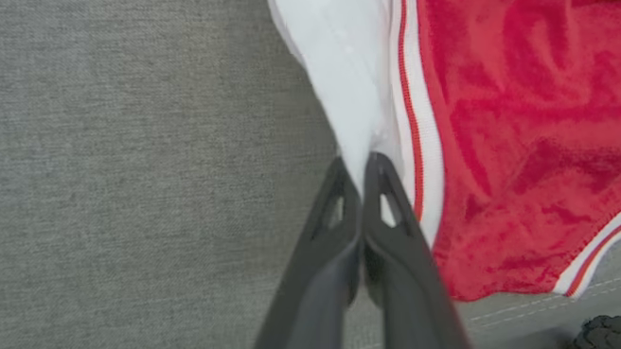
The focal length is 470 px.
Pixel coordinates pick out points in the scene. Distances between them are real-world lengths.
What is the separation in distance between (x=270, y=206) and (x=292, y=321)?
10.9cm

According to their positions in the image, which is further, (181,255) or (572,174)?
(572,174)

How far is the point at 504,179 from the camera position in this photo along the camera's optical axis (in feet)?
0.58

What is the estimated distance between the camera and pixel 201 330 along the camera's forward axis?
17.4cm

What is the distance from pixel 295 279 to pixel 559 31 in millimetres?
184

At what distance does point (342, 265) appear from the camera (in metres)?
0.08

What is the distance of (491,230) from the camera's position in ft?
0.63

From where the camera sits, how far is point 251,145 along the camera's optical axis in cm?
17.3

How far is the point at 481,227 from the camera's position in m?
0.19

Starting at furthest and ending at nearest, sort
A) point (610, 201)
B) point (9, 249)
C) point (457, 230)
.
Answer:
point (610, 201) → point (457, 230) → point (9, 249)

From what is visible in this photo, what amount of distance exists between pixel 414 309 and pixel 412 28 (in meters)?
0.13

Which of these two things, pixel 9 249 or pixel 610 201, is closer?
pixel 9 249

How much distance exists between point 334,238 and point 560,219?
0.16 metres

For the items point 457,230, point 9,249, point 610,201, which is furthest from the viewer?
point 610,201

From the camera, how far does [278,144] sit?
17.6 centimetres

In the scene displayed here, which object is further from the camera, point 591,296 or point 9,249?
point 591,296

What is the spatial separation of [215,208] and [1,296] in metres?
0.07

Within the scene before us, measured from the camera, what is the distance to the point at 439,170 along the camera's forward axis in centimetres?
16.5

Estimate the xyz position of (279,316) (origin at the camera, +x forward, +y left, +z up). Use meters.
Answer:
(0.068, 0.004, -0.020)

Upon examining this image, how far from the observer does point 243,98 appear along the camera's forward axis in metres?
0.17

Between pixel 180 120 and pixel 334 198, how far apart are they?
0.09 metres

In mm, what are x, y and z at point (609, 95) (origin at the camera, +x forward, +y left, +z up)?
(198, -137, 36)

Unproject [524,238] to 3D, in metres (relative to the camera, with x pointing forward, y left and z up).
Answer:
(0.194, -0.092, -0.028)
